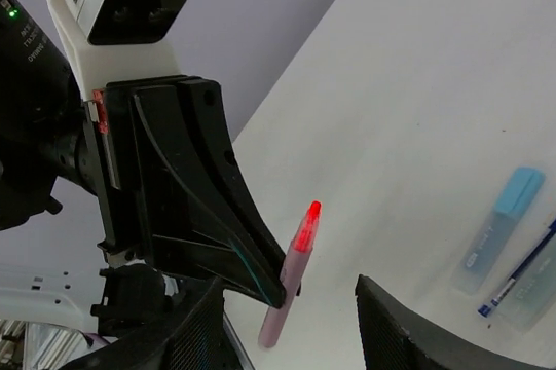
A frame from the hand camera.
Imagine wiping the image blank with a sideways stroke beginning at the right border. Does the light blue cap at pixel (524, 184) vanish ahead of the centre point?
yes
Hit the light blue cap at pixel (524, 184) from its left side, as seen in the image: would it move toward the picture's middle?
no
